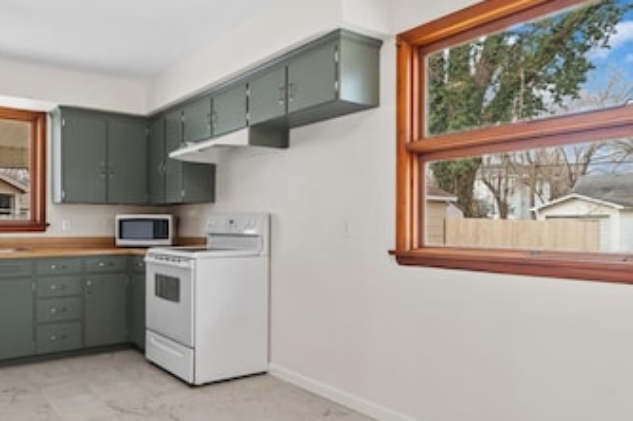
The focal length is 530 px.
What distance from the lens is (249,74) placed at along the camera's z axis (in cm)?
378

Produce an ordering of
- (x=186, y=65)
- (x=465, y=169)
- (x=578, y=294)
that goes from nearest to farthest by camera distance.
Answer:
(x=578, y=294)
(x=465, y=169)
(x=186, y=65)

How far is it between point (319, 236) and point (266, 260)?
61 centimetres

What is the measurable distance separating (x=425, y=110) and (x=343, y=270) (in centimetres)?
108

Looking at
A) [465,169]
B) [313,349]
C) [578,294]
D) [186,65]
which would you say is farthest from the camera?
[186,65]

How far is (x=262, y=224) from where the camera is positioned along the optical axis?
407 cm

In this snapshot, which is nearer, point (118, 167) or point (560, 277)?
point (560, 277)

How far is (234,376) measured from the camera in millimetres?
3864

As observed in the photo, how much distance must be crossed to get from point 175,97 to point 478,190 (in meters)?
2.71

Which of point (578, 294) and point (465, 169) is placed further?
point (465, 169)

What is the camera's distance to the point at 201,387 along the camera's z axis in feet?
11.9

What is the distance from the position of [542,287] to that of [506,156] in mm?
696

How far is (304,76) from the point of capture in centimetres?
335

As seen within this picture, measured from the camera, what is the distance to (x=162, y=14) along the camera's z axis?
3.53m

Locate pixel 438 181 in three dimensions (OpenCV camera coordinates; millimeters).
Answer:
(660, -161, 3225)

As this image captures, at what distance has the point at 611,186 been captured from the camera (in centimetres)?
260

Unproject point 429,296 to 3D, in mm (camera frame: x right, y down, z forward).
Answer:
(584, 476, 3059)

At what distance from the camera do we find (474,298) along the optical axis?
288 centimetres

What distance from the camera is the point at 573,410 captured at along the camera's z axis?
2.52 m

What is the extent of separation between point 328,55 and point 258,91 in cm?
68

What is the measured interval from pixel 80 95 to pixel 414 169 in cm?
315

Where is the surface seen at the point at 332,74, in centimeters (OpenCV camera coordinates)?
(7, -77, 316)
